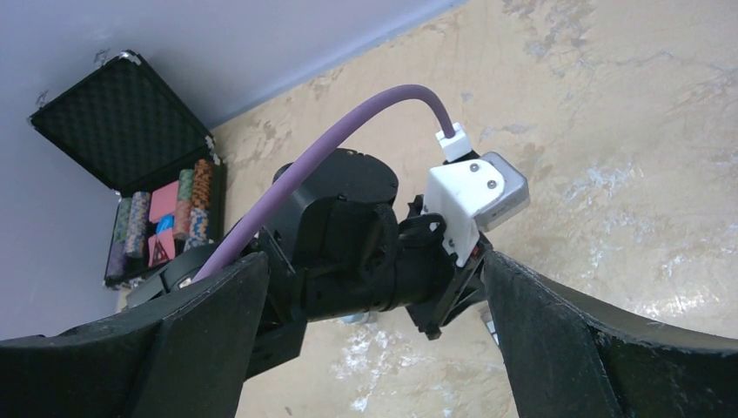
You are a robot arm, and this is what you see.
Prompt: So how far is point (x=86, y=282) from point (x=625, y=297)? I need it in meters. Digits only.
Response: 0.935

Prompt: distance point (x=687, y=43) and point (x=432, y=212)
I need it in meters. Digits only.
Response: 0.395

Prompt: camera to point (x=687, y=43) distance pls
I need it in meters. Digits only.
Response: 0.427

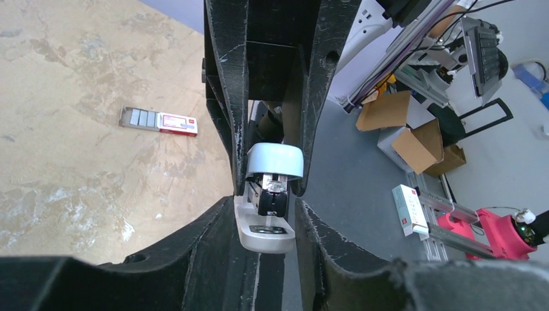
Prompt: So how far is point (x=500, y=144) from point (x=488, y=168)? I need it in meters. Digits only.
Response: 0.213

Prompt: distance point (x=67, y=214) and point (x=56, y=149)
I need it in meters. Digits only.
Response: 0.106

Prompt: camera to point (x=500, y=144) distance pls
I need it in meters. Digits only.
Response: 2.284

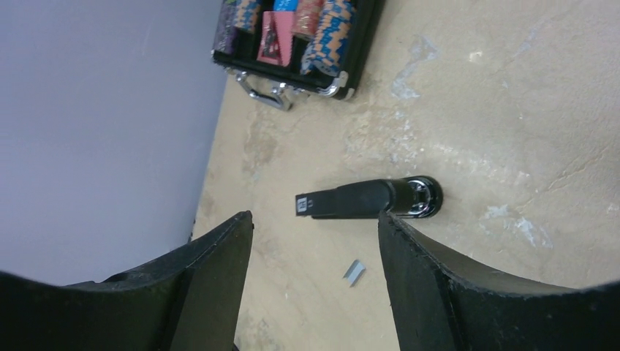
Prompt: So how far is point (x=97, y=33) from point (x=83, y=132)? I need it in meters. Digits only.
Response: 0.149

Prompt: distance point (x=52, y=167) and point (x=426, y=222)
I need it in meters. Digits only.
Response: 0.538

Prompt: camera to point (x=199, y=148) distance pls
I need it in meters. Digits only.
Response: 0.611

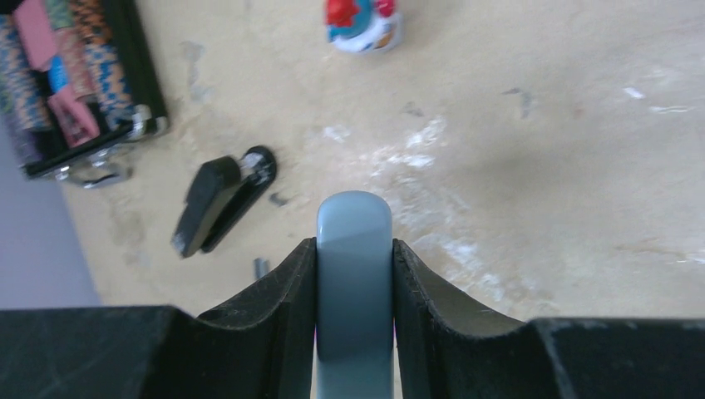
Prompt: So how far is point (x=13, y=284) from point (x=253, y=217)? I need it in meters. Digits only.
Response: 0.435

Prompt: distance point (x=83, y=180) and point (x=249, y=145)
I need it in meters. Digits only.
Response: 0.293

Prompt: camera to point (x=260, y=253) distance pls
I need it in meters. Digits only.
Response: 0.360

